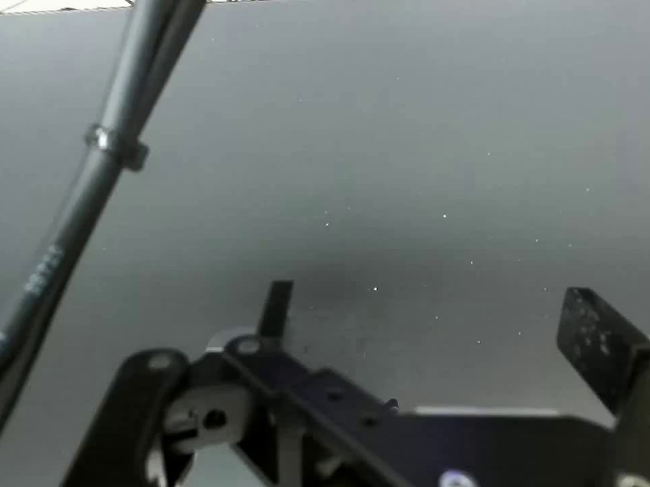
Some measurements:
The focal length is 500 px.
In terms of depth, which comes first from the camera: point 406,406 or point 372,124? point 372,124
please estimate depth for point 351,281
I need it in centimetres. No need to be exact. 54
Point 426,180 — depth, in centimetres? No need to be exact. 50
